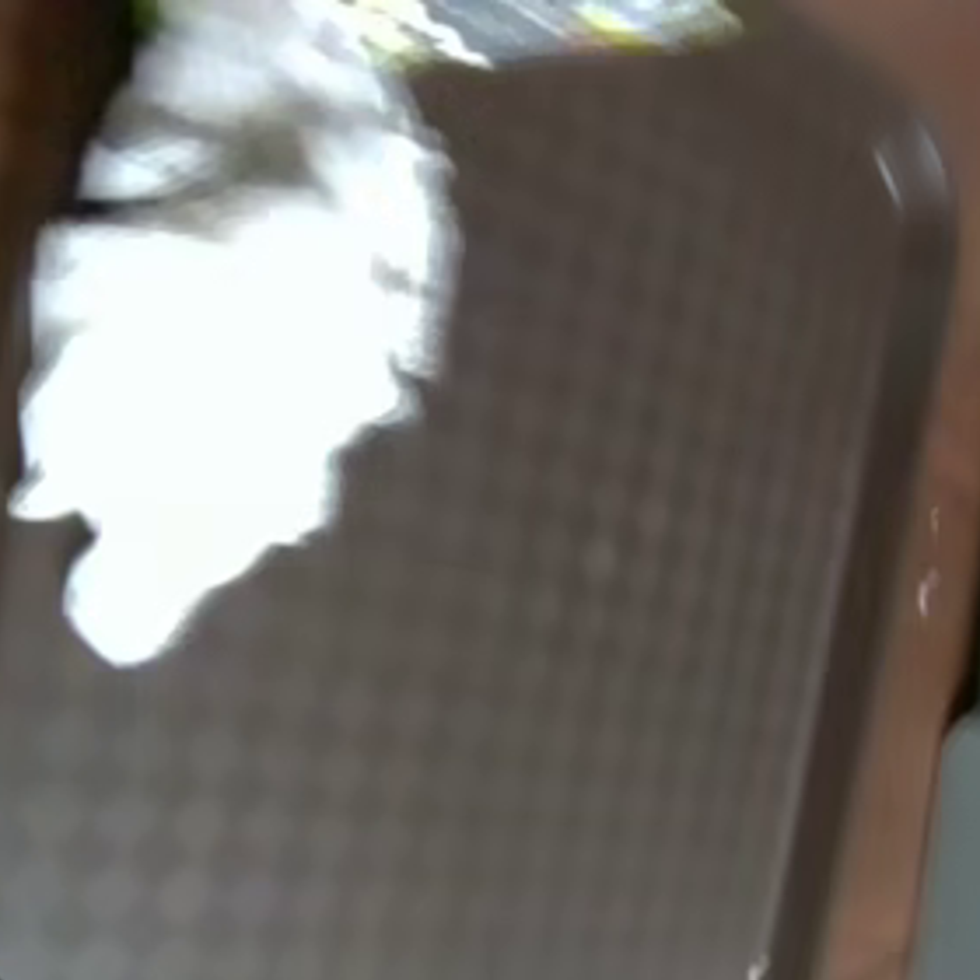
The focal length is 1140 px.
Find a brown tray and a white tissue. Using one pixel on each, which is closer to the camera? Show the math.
Brown tray: at (379, 869), depth ≈ 30.8 cm
White tissue: at (239, 302), depth ≈ 27.1 cm
Comparison: 27.1 < 30.8
Answer: white tissue
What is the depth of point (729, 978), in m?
0.386
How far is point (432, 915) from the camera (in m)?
0.319
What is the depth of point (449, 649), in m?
0.314
